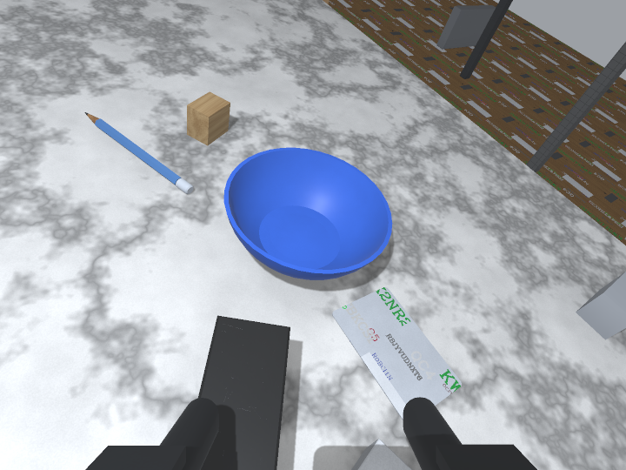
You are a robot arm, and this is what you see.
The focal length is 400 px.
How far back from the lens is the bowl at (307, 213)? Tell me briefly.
Looking through the camera, the bowl at (307, 213) is about 336 mm away.

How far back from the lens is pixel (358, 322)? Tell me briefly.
Looking through the camera, pixel (358, 322) is about 284 mm away.

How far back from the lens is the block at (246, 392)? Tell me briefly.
Looking through the camera, the block at (246, 392) is about 192 mm away.

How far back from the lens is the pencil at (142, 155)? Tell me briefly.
Looking through the camera, the pencil at (142, 155) is about 331 mm away.

